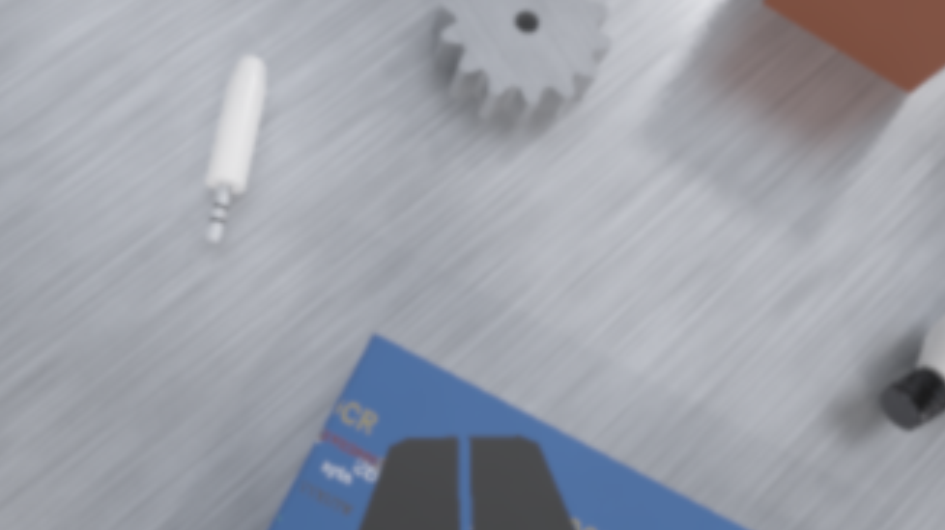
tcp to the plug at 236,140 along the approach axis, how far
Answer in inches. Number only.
5.5

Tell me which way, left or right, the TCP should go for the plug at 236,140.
left

